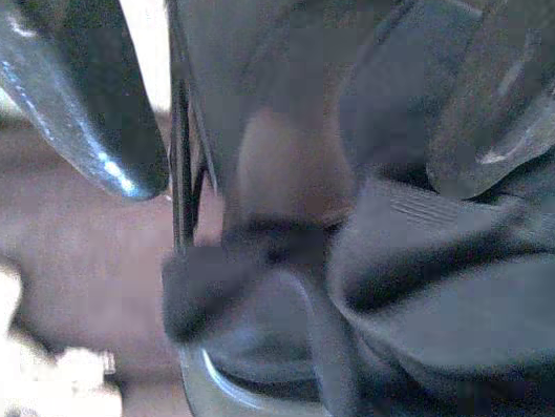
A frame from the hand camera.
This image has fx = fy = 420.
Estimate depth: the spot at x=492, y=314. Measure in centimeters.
Relative to the camera, the spot at x=492, y=314 sits at a depth of 10.4 cm.
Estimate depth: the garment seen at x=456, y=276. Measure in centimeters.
Relative to the camera, the garment seen at x=456, y=276 sits at a depth of 10.4 cm.
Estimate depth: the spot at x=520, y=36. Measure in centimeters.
Relative to the camera, the spot at x=520, y=36 sits at a depth of 6.6 cm.
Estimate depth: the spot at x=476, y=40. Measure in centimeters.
Relative to the camera, the spot at x=476, y=40 sits at a depth of 7.7 cm.
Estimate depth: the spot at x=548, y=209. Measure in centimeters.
Relative to the camera, the spot at x=548, y=209 sits at a depth of 9.7 cm.
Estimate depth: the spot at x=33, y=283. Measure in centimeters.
Relative to the camera, the spot at x=33, y=283 sits at a depth of 58.6 cm.
